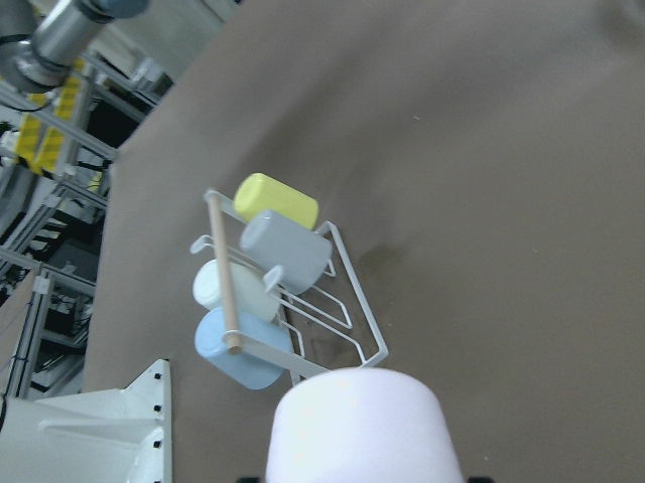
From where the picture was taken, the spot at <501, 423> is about 404 millimeters away.
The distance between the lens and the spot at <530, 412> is 393 millimeters.
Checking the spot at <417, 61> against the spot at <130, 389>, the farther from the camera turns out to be the spot at <130, 389>.
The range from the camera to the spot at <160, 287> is 980 millimeters.
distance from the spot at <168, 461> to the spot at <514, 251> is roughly 573 millimeters
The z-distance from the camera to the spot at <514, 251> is 466 millimeters.
